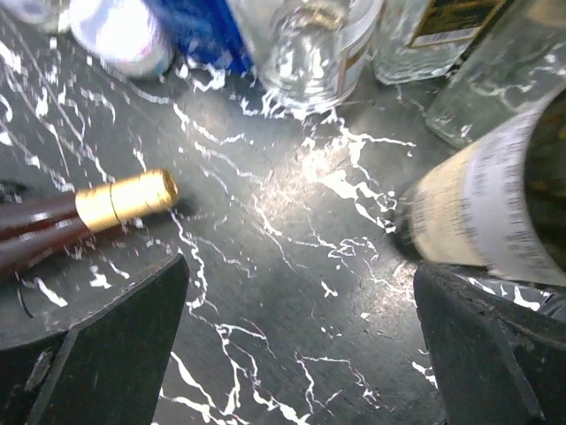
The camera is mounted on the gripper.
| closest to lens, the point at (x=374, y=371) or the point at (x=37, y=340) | The point at (x=37, y=340) |
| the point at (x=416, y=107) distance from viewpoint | 30.4 centimeters |
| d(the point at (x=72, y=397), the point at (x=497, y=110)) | 33.0 centimeters |
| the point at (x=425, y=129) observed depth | 30.3 centimeters |
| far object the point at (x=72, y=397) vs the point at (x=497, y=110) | The point at (x=497, y=110) |
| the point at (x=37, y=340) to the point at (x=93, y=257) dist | 27.8 centimeters |
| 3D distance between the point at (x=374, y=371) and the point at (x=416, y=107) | 21.3 centimeters |
